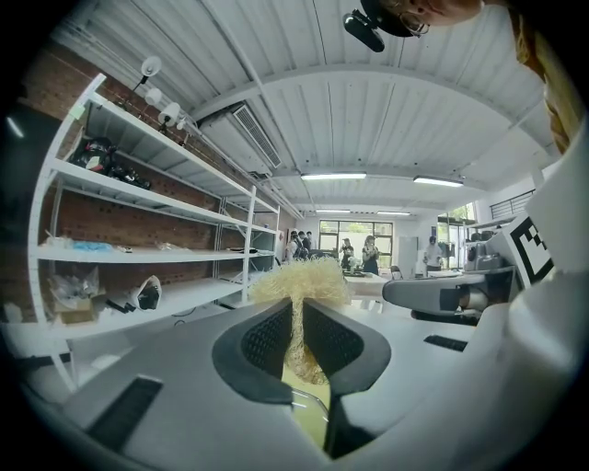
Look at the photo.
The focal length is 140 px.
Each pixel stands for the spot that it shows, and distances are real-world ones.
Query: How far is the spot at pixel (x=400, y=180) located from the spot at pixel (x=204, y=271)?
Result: ~4577 millimetres
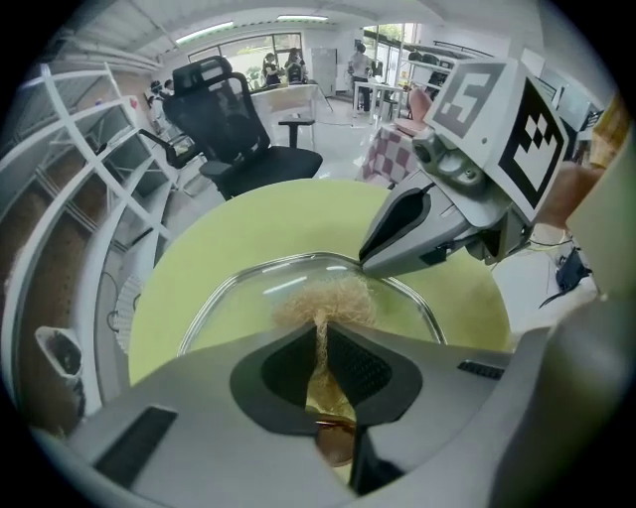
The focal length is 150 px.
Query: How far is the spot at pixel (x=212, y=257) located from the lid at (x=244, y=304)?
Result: ~89 millimetres
